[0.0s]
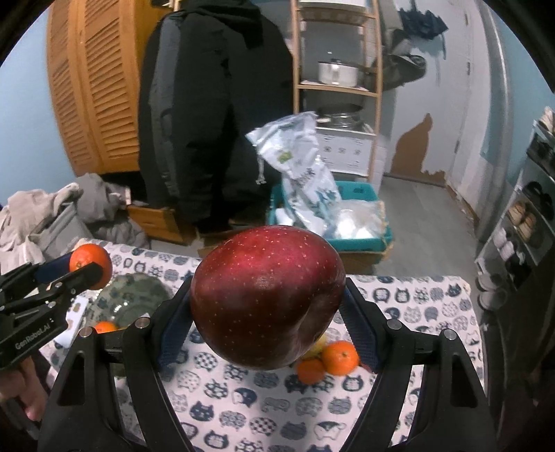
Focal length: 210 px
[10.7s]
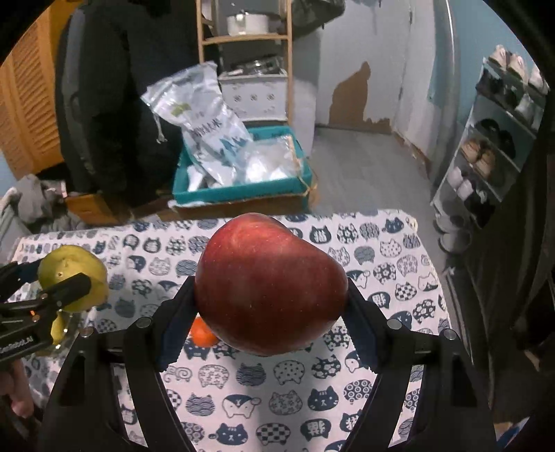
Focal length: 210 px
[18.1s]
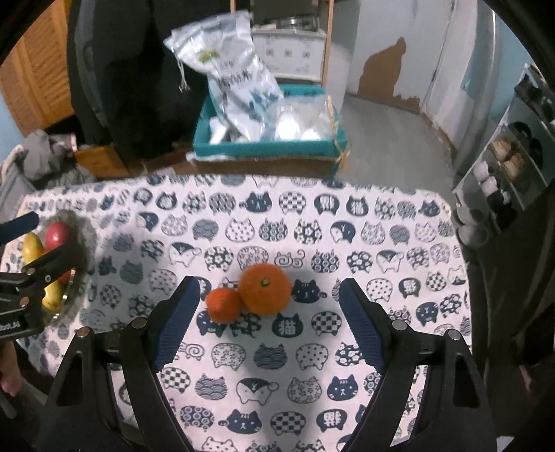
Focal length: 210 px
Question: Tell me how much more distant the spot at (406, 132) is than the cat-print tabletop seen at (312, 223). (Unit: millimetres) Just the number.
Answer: 768

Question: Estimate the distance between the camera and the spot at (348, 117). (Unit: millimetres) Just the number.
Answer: 1119

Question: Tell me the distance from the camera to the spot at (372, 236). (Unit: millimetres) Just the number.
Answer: 301

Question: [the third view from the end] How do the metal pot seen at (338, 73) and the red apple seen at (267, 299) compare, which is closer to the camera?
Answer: red apple

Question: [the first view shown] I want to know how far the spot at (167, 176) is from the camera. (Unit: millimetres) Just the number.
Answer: 636

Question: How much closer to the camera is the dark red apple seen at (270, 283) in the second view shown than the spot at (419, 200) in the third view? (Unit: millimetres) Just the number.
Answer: 226

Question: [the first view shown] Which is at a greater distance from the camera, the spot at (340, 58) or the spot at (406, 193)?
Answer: spot at (406, 193)

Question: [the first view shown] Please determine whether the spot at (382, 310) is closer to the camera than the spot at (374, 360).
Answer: No

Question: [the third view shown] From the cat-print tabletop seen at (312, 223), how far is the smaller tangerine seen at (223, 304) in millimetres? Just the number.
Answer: 171

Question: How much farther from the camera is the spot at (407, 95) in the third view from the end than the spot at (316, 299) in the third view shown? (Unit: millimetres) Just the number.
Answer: 780

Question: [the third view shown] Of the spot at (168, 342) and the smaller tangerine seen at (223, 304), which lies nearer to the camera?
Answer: spot at (168, 342)

